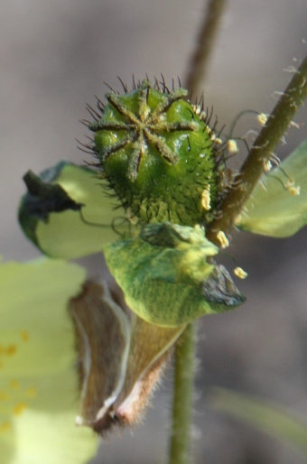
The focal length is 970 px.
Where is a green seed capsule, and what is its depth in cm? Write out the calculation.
Pixel: (158, 156)
Edges: (115, 93), (205, 223)
Size in pixels = sqrt((205 - 115)**2 + (223 - 93)**2) = 158 px
Actual size ~ 1.2 cm
Depth = focal length * actual size / size in pixels = 970 * 1.2 / 158 = 7.4 cm
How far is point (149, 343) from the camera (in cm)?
8.3
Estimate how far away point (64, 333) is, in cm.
10.1
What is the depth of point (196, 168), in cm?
7.8
